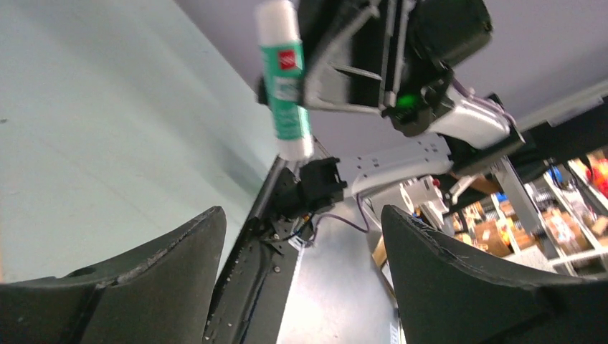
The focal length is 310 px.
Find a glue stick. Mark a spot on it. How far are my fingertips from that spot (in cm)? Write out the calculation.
Where the fingertips would meet: at (302, 212), depth: about 14.9 cm
Glue stick: at (282, 43), depth: about 14.0 cm
Ahead = object depth - fingertip depth = 14.0 - 14.9 = -0.9 cm
Right of the fingertips: about -0.9 cm
Down from the fingertips: about -7.8 cm
Straight-line distance = sqrt(ahead^2 + right^2 + down^2) = sqrt((-0.9)^2 + (-0.9)^2 + (-7.8)^2) = 7.9 cm
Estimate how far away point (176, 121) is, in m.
0.507
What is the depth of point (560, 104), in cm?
68.2
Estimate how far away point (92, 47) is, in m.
0.444
